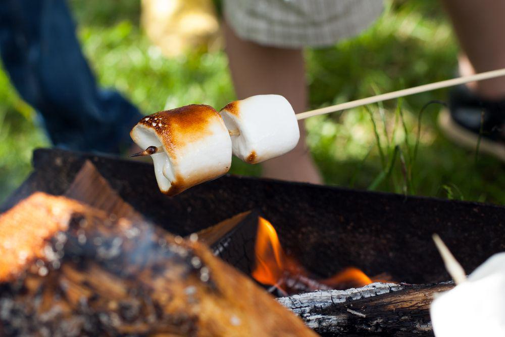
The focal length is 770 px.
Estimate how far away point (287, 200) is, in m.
0.38
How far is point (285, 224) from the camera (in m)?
0.39
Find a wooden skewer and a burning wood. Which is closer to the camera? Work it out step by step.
Wooden skewer: pixel (450, 261), depth ≈ 23.3 cm
Burning wood: pixel (368, 309), depth ≈ 30.7 cm
Comparison: 23.3 < 30.7
Closer: wooden skewer
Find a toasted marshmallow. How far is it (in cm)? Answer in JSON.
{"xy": [185, 145], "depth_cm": 28.8}
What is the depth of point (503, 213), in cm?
34.6
